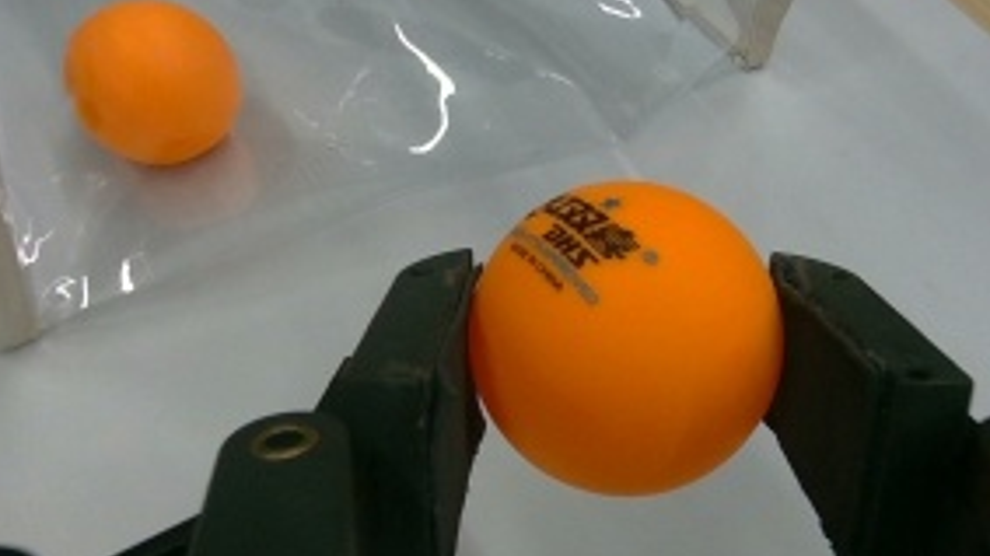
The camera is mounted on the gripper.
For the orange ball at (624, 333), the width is 32 millimeters.
